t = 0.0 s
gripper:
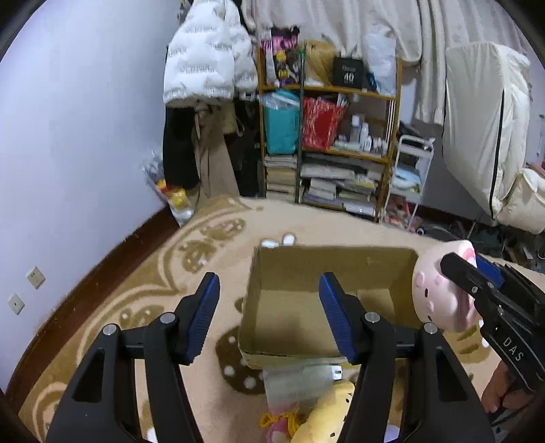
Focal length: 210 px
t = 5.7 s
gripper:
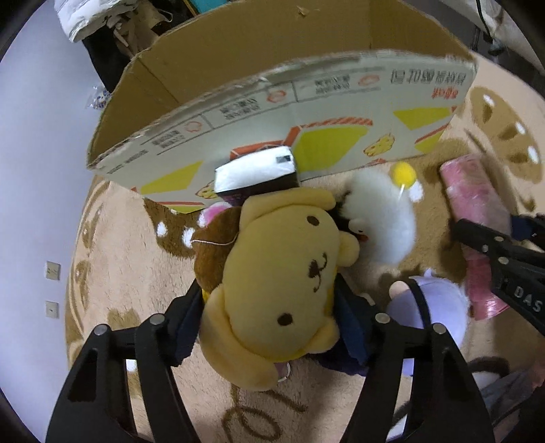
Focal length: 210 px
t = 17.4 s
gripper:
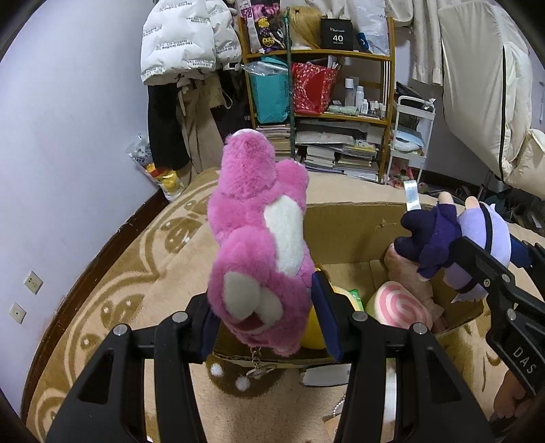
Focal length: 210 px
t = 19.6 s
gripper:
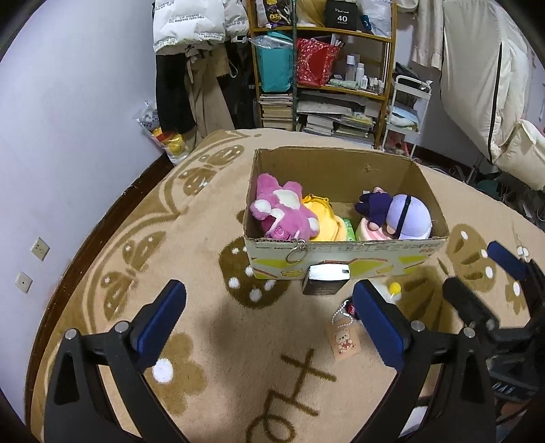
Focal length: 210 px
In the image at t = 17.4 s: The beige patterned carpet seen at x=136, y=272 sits 32 centimetres from the camera.
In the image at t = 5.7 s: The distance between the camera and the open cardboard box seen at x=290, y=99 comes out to 8 centimetres.
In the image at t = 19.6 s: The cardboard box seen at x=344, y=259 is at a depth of 22 centimetres.
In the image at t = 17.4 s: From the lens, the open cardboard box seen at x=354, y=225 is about 23 centimetres away.
